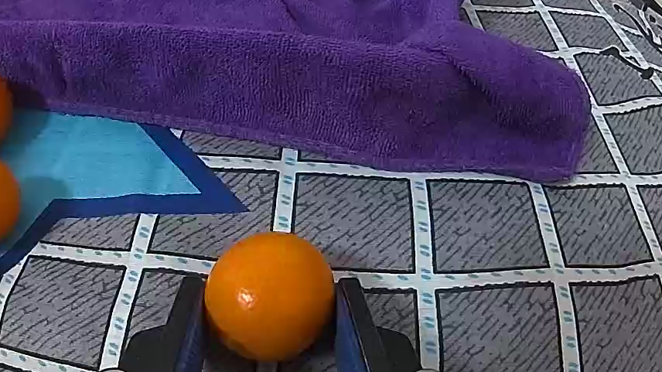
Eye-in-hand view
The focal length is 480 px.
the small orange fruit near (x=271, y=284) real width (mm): 29
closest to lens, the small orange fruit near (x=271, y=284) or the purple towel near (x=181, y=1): small orange fruit
